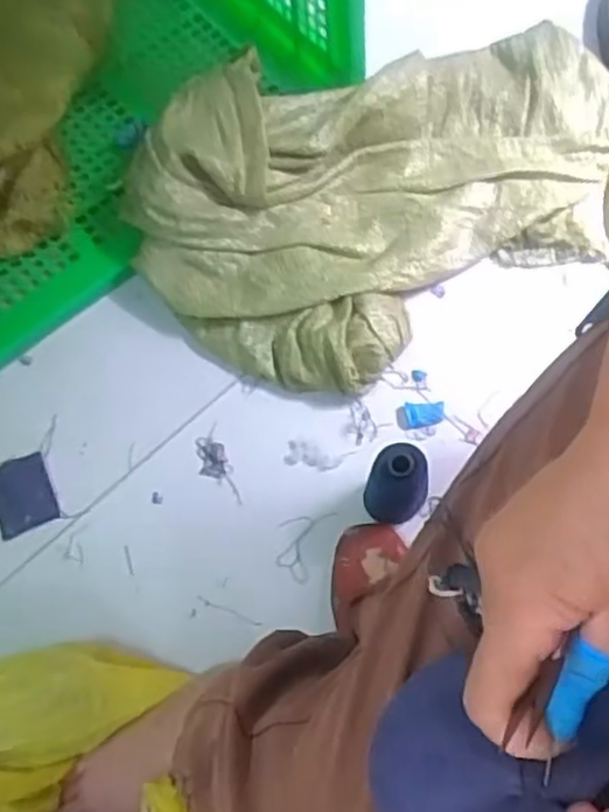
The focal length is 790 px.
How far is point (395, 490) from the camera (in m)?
0.741
